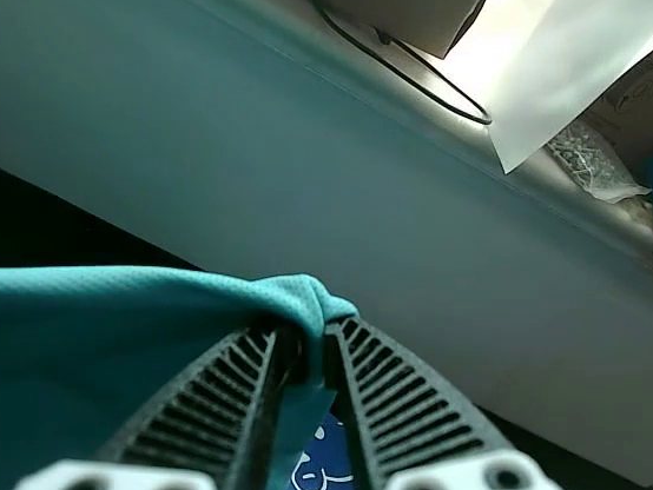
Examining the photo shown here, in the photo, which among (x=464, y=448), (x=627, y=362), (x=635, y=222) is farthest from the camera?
(x=627, y=362)

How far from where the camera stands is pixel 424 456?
8.3cm

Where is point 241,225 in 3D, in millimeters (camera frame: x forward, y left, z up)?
(448, 71, 16)

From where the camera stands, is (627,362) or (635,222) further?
(627,362)

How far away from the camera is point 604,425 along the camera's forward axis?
0.509 metres

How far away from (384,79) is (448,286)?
0.193m

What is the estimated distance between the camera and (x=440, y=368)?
511mm

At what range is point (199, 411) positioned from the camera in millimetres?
94

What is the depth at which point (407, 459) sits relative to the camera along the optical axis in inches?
3.25

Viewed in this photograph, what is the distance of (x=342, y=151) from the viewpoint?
0.373 metres

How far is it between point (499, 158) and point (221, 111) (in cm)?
19.3

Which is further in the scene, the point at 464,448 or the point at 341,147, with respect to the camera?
the point at 341,147

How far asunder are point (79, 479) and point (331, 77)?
28.9 centimetres

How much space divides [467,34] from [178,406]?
345 millimetres

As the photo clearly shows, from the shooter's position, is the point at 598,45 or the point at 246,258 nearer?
the point at 598,45

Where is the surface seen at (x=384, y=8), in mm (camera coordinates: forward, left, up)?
(314, -35, 141)

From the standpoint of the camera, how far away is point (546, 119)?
284 millimetres

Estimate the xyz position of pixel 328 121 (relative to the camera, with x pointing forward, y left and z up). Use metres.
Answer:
(0.359, -0.001, 0.084)

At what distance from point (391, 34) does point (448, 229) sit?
0.148 m

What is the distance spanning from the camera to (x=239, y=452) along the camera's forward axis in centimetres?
8.7

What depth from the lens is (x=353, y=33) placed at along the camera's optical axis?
32.3 cm

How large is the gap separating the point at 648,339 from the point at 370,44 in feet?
1.072

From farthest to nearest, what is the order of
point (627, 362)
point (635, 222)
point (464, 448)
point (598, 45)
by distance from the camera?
point (627, 362)
point (635, 222)
point (598, 45)
point (464, 448)
